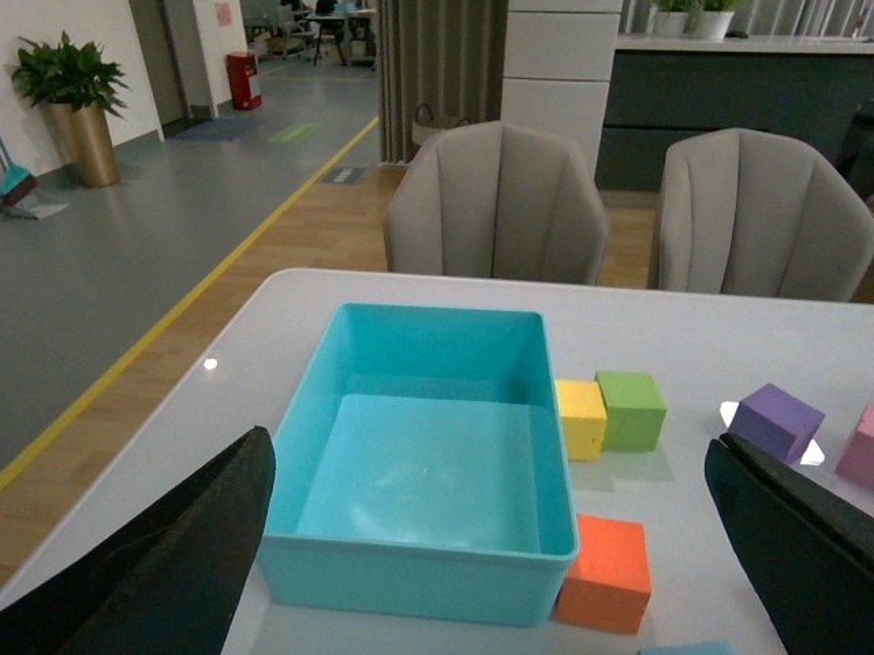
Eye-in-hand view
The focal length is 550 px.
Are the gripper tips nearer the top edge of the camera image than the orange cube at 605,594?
Yes
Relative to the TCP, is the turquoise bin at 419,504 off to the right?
No
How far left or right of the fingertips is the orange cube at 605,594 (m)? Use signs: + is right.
+0.116
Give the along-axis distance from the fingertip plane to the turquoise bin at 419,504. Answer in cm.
29.5
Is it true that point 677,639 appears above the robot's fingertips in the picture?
No
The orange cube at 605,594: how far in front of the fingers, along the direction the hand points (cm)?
17.2
